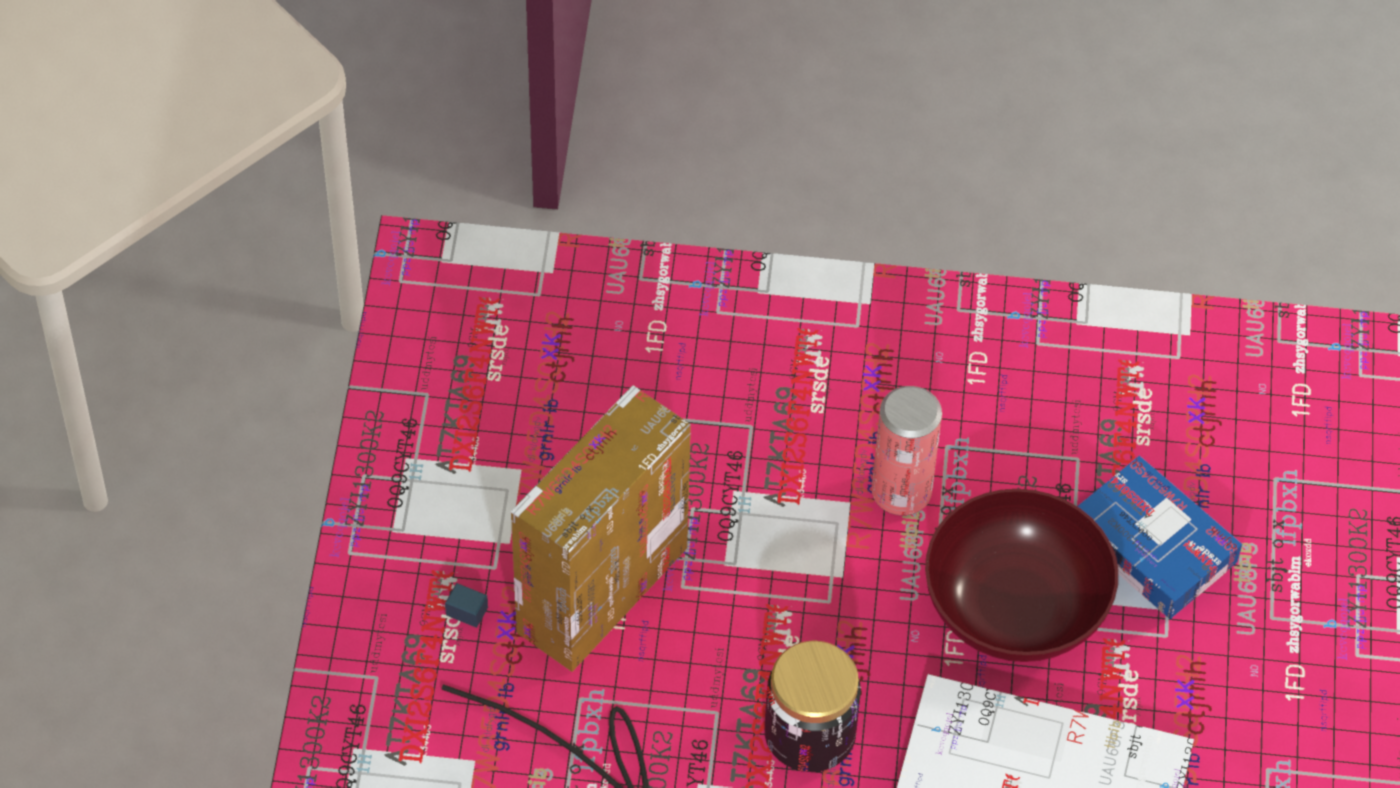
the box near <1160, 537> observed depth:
3.22 meters
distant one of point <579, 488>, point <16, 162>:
Point <16, 162>
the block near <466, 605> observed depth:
3.18 meters
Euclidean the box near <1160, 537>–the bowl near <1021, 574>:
0.12 meters
